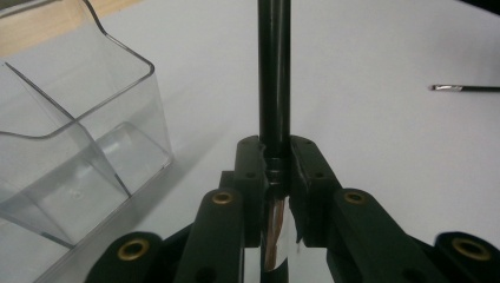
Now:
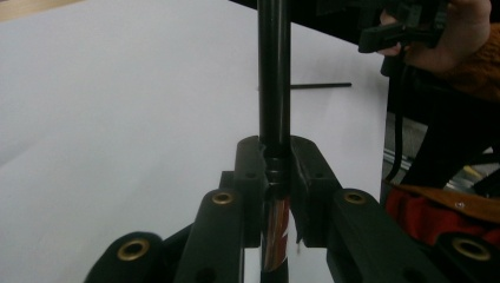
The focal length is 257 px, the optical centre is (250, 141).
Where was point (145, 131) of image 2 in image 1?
[325, 130]
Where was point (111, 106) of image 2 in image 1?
hidden
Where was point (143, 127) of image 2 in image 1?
[321, 125]
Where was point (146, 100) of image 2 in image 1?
[317, 92]
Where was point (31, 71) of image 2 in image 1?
[201, 49]
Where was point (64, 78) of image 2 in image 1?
[232, 59]
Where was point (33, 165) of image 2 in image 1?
[231, 158]
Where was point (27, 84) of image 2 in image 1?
[202, 64]
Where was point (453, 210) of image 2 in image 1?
out of view
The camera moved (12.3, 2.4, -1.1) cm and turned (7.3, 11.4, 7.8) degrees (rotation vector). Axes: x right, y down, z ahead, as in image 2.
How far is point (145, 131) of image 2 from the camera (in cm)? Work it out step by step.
Match in image 1: (325, 130)
Lens distortion: small
With the camera's turn undone = (325, 130) rotated by (-7.3, -11.4, -7.8) degrees = (272, 156)
Disparity in x = 272 - 145 = 127 px
Pixels from centre = 272 - 250 = 22 px
Depth = (focal length * move right - pixels from centre * move ahead) / disparity = (257 * 12.3 - 22 * (-1.1)) / 127 = (3161.1 - (-24.2)) / 127 = 3185.3 / 127 = 25.1 cm
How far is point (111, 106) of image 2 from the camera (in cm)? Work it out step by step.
Match in image 1: hidden, so can't triangulate
Depth by eye ~ 26.3 cm
